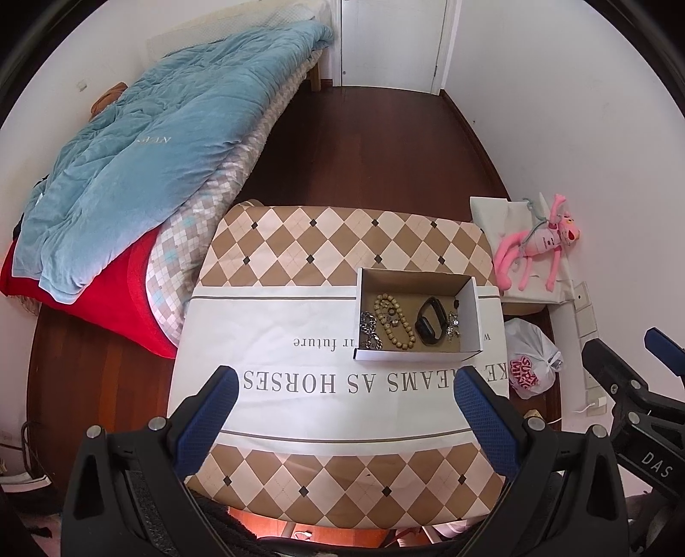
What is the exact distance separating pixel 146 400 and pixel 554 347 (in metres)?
1.46

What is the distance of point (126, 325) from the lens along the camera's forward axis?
0.50 metres

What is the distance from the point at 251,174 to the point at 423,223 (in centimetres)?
106.3

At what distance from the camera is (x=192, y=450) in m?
0.06

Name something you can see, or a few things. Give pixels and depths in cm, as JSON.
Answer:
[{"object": "cloth-covered table", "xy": [274, 326], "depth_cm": 41.0}, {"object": "blue quilt", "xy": [150, 154], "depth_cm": 38.5}]

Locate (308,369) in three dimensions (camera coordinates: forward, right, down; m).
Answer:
(0.381, -0.053, 0.118)

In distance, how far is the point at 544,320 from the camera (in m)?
0.80

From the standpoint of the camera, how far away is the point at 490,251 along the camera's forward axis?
18.79 inches

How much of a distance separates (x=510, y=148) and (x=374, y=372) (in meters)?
1.29

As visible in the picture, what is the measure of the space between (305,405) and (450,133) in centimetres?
181.7

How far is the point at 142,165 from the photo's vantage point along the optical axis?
0.38 m

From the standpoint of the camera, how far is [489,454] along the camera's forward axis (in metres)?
0.07

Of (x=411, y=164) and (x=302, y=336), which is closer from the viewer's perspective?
(x=302, y=336)

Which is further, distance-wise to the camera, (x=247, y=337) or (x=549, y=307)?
(x=549, y=307)

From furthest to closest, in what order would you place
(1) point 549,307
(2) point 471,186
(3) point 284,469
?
(2) point 471,186
(1) point 549,307
(3) point 284,469

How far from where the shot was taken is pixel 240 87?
548 mm

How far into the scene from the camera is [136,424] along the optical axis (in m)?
0.68

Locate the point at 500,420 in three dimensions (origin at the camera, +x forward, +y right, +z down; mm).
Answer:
(69, 52, 43)
